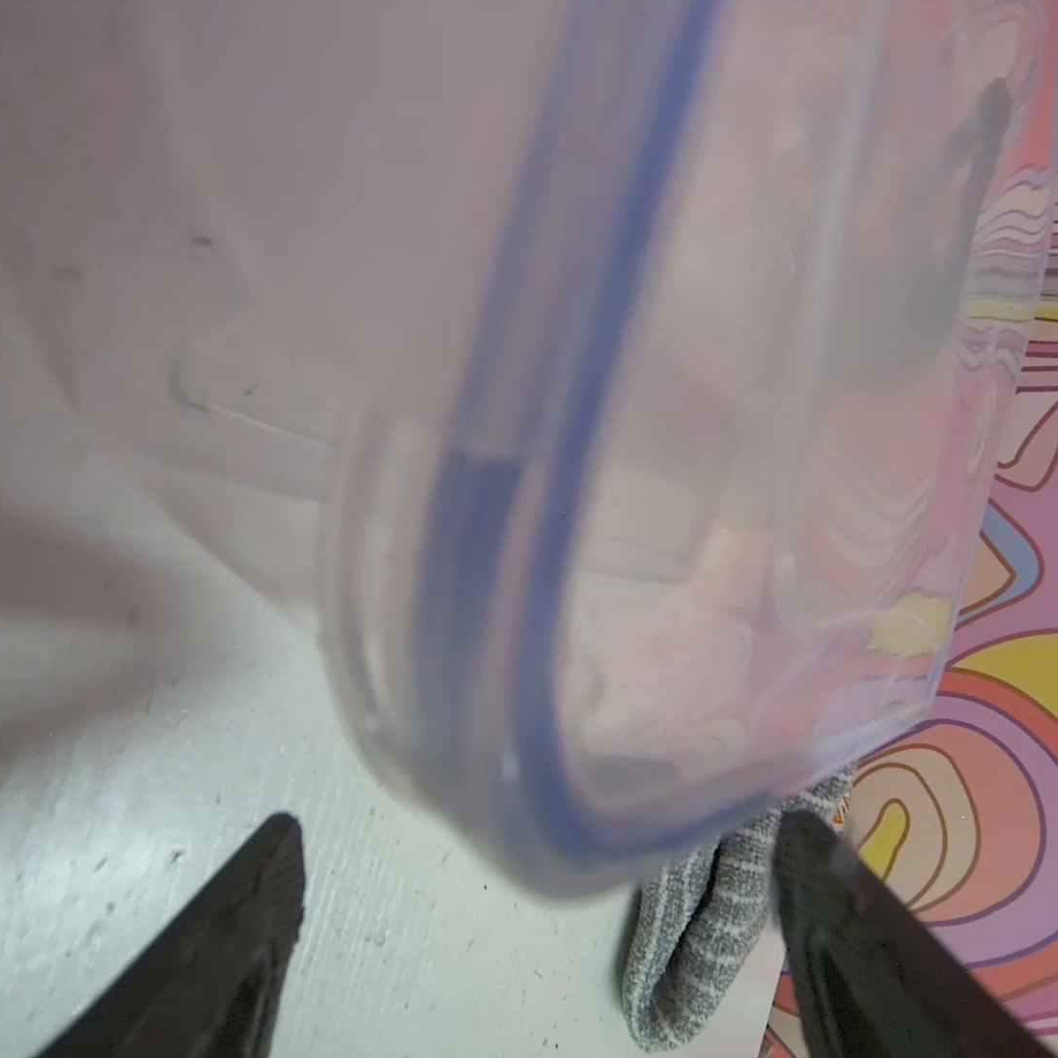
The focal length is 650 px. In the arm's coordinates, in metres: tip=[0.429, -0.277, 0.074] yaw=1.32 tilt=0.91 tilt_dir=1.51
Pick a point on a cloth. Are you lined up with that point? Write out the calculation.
Cloth: pixel (696, 928)
Going straight down, the gripper lands at: (316, 700)
Gap right in the image ≈ 0.144 m
Gap up in the image ≈ -0.176 m
Image right, in the arm's axes = (cos(yaw), sin(yaw)) = (cos(1.32), sin(1.32)) = (0.248, 0.969)
Image up, in the arm's axes = (-sin(yaw), cos(yaw)) = (-0.969, 0.248)
Move = gap right · image right + gap up · image up = 0.144 · (0.248, 0.969) + (-0.176) · (-0.969, 0.248) = (0.206, 0.096) m
Goal = tip + move = (0.429, -0.277) + (0.206, 0.096) = (0.635, -0.181) m
Length of the move = √(0.206² + 0.096²) = 0.227 m
Lined up (within 0.02 m)? 0.227 ≥ 0.02, so no
